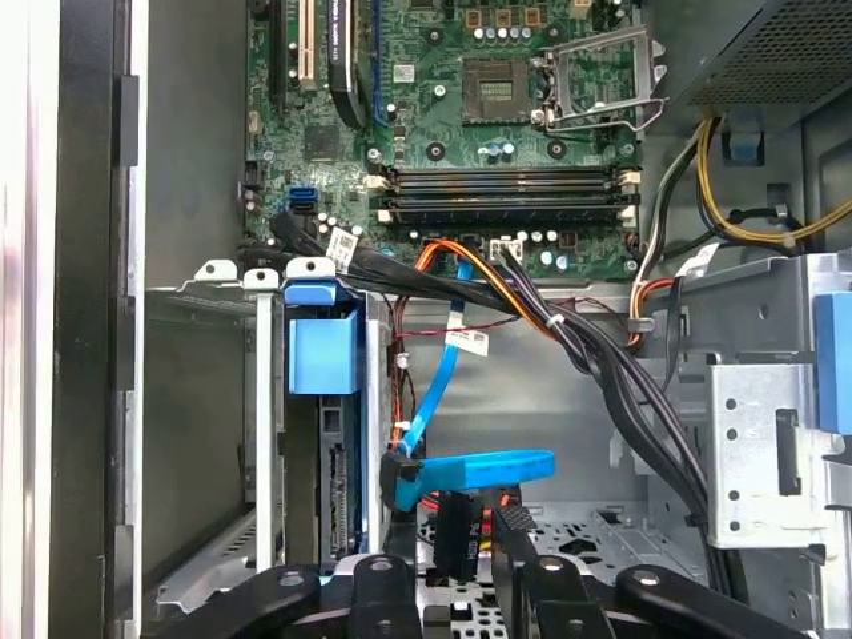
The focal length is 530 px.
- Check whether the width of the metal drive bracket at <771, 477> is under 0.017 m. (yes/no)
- No
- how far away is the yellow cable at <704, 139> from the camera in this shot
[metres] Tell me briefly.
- Roughly 0.305 m from the viewpoint.
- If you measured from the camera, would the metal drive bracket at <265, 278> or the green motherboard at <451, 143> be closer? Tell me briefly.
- The metal drive bracket, it seems.
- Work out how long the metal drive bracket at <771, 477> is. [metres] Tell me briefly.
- Approximately 0.060 m.
